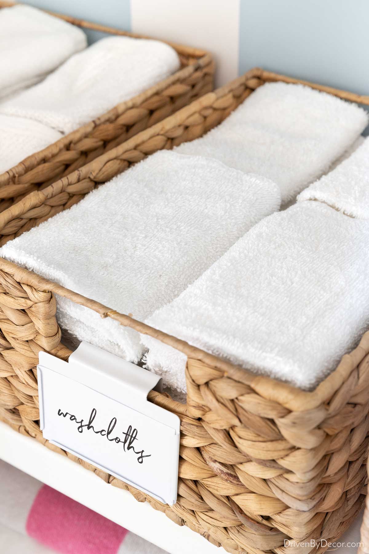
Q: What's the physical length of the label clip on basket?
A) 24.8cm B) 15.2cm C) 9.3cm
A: C)
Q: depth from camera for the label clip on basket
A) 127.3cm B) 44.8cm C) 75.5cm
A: B)
